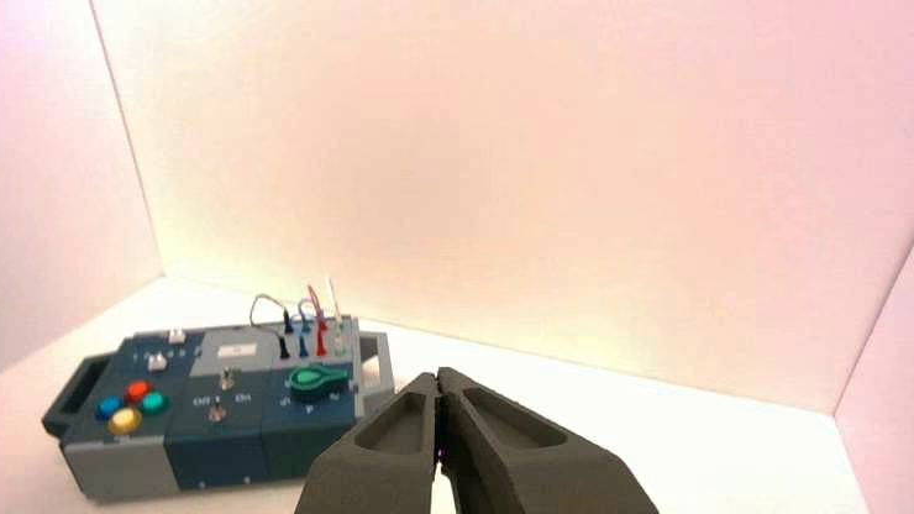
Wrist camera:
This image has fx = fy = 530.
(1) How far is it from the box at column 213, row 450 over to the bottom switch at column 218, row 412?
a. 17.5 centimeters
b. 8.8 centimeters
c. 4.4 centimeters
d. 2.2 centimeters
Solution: c
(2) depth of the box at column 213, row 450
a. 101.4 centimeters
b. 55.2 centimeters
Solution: b
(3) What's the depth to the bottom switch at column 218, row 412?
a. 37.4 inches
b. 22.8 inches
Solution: b
